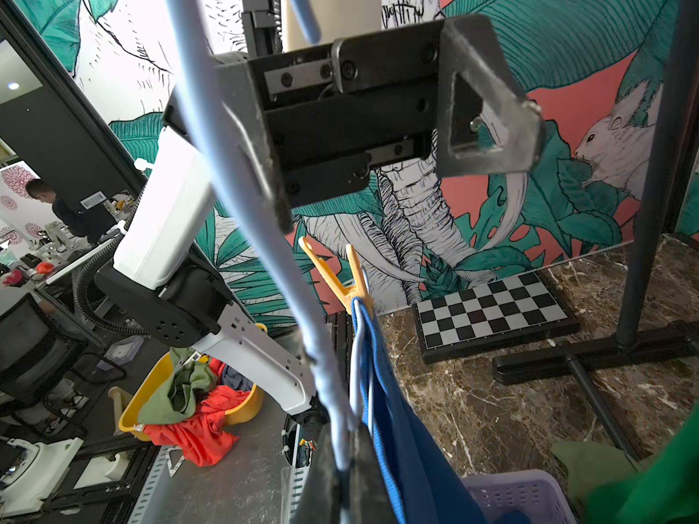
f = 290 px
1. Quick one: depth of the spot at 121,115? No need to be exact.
about 54 cm
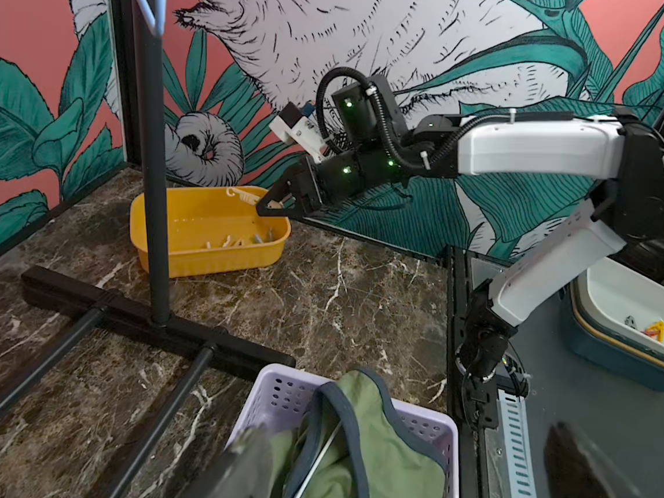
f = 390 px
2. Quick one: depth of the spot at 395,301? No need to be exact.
about 75 cm
